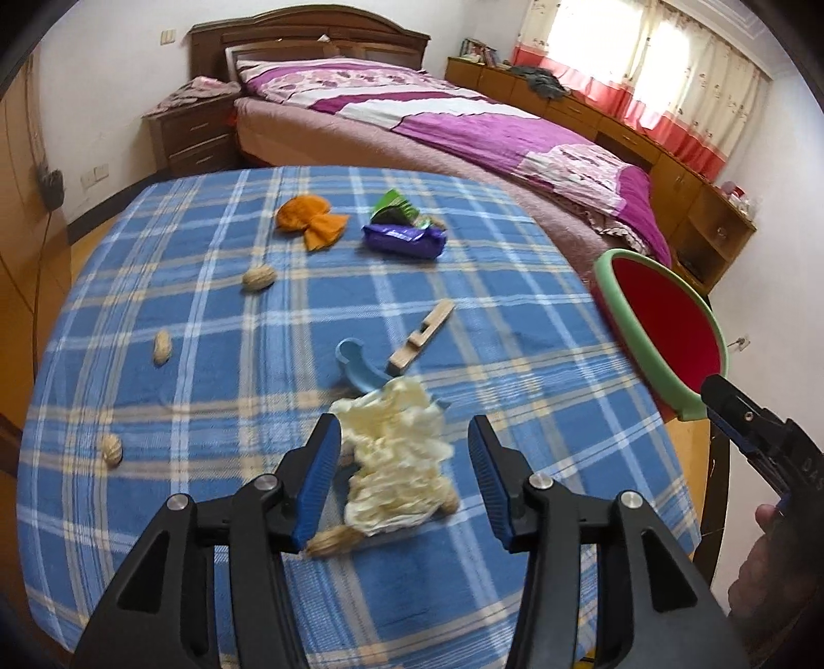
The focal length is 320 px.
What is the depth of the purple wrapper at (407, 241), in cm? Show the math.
Real span ≈ 7.2 cm
Edge pixels: (364, 239), (445, 243)
Apparent span = √((445 − 364)² + (243 − 239)²) = 81 px
Depth = focal length × real span / apparent span = 320 × 7.2 / 81 = 28.4 cm
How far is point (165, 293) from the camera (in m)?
0.207
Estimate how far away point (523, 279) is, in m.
0.301
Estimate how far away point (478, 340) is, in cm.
23.7
